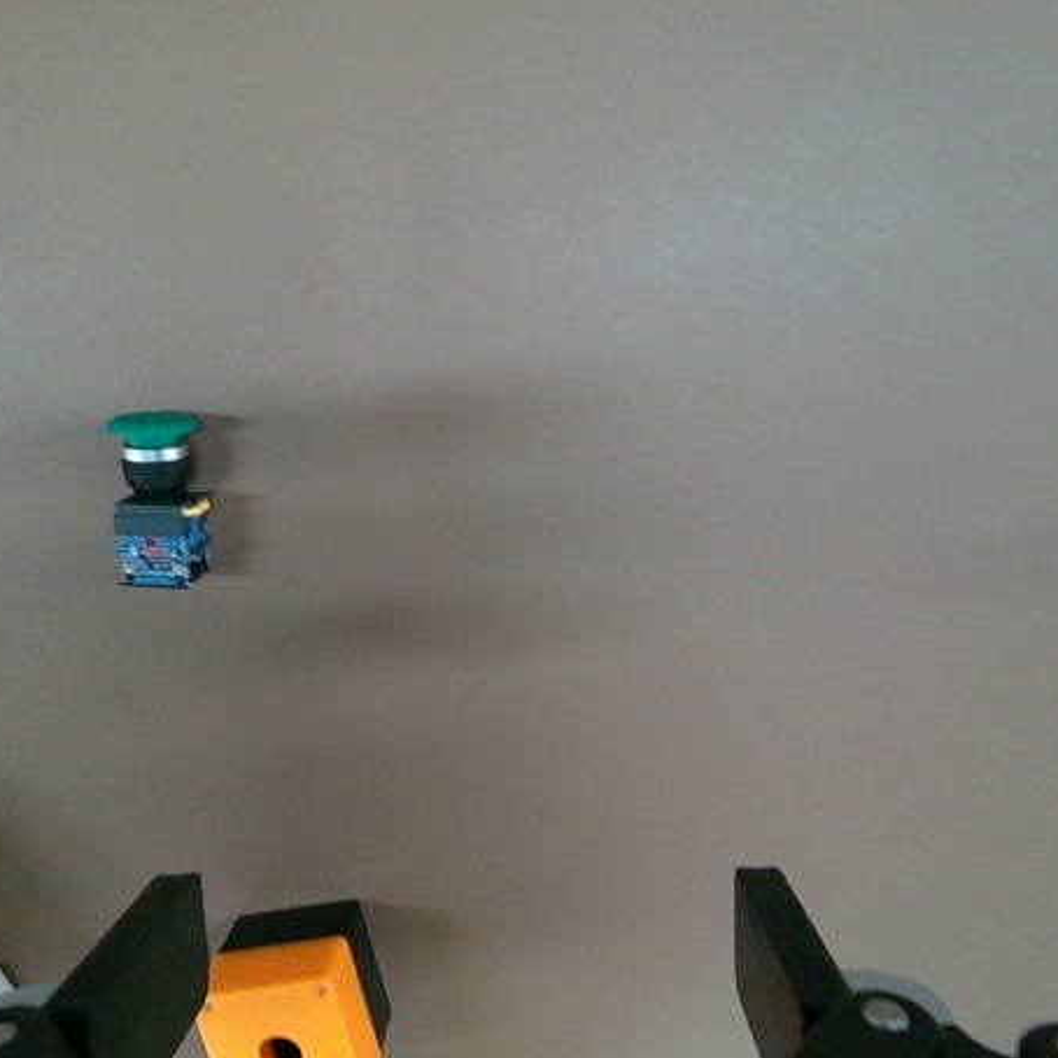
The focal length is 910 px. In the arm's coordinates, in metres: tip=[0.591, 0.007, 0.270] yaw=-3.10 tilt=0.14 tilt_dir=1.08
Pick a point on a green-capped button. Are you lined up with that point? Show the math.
Green-capped button: at (138, 427)
Spot straight below the gripper: (541, 548)
Gap right in the image ~ -0.176 m
Gap up in the image ~ 0.062 m
Image right, in the arm's axes = (cos(yaw), sin(yaw)) = (cos(-3.10), sin(-3.10)) = (-0.999, -0.042)
Image up, in the arm's axes = (-sin(yaw), cos(yaw)) = (0.042, -0.999)
Move = gap right * image right + gap up * image up = -0.176 * (-0.999, -0.042) + 0.062 * (0.042, -0.999) = (0.178, -0.055) m
Target = tip + move = (0.591, 0.007) + (0.178, -0.055) = (0.769, -0.048) m
Length of the move = sqrt(0.178**2 + (-0.055)**2) = 0.186 m
Lined up (within 0.02 m)? 0.186 >= 0.02, so no
